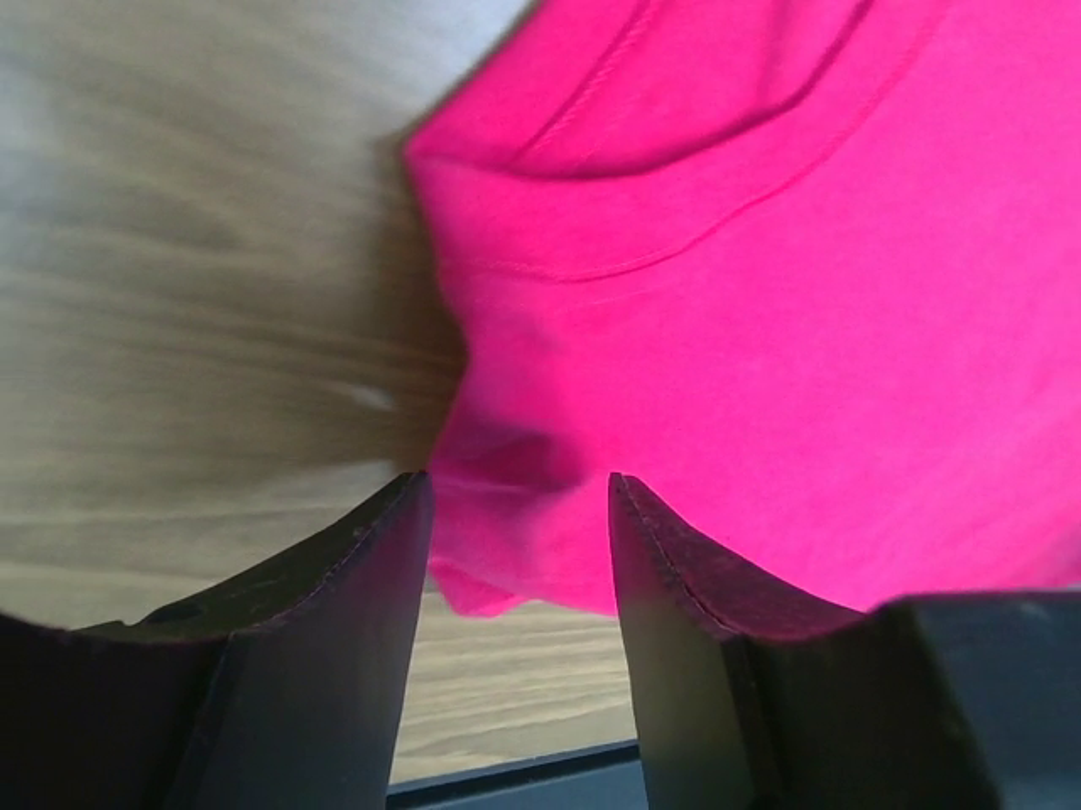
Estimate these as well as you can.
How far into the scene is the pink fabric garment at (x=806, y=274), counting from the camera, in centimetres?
18.5 centimeters
